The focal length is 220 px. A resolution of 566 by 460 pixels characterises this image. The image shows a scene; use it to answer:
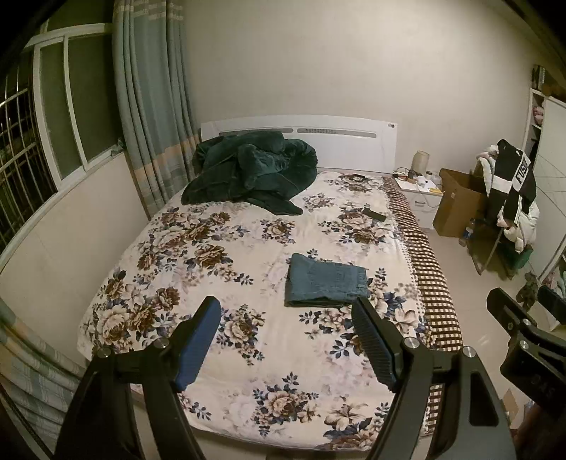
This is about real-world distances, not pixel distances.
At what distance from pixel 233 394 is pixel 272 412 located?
0.466 ft

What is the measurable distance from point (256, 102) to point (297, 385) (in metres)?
2.000

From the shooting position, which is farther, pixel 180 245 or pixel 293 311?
pixel 180 245

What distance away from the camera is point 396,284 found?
79.8cm

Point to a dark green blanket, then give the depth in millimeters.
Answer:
(247, 170), 1352 millimeters

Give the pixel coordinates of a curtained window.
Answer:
[63, 106]

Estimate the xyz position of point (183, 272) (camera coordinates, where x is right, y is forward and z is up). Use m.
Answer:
(-0.478, 0.951, -0.165)

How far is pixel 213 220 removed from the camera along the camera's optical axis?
4.161ft

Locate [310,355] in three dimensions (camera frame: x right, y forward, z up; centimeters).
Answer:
(9.3, 63.5, -38.8)

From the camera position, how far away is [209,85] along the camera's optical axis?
153.5cm

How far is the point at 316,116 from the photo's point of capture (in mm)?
1612

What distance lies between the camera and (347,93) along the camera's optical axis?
144.9cm

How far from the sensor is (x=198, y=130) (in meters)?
1.836

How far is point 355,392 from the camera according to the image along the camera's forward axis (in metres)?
0.530

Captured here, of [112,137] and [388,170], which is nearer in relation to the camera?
[112,137]

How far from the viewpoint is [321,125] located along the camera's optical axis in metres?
1.649

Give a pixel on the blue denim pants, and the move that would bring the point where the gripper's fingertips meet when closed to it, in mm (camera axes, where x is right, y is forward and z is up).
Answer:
(327, 281), offset (180, 698, -136)

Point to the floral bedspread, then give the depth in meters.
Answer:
[219, 269], 0.962 meters

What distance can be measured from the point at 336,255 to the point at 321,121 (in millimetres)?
1266

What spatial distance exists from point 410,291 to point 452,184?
145.7cm

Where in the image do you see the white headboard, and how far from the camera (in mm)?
(346,142), 1686 mm

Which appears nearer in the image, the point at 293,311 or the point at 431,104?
the point at 293,311
